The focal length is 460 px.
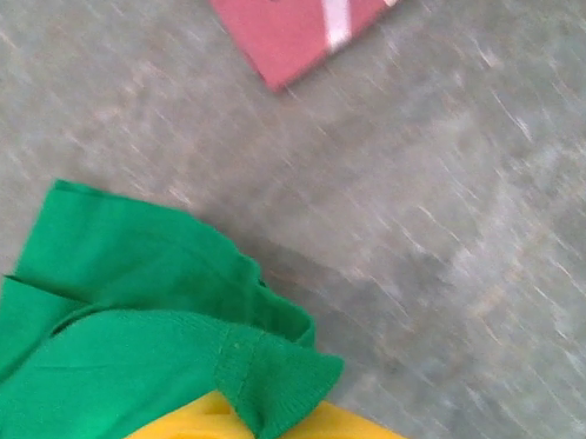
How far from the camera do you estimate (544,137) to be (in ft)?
0.772

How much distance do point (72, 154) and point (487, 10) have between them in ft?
0.885

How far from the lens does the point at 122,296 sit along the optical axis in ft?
0.908

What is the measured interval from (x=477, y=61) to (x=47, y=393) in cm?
30.0

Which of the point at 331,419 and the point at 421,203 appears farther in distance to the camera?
the point at 421,203

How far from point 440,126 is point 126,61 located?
0.207m

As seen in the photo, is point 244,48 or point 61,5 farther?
point 61,5

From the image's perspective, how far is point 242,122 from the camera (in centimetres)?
27.9

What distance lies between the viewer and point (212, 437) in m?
0.070

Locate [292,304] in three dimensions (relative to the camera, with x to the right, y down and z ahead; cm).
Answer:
(-0.1, 4.6, 24.8)

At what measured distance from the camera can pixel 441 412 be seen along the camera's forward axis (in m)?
0.232

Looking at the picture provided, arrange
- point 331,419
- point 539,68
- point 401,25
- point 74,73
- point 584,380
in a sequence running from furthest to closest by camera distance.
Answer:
point 74,73 > point 401,25 > point 539,68 > point 584,380 > point 331,419

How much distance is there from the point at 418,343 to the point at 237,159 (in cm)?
14.5

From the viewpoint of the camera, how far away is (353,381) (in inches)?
9.63

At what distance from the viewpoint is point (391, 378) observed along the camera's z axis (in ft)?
0.787

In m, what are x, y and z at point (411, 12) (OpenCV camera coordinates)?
(0.065, -0.114, 0.260)

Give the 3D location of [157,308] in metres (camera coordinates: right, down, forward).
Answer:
(-0.082, 0.054, 0.269)

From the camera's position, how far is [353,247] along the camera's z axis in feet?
0.830

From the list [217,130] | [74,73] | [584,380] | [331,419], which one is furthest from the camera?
[74,73]

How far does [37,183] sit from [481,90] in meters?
0.291

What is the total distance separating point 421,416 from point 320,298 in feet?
0.257

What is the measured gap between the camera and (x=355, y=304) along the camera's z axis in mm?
249

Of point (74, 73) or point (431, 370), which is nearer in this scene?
point (431, 370)
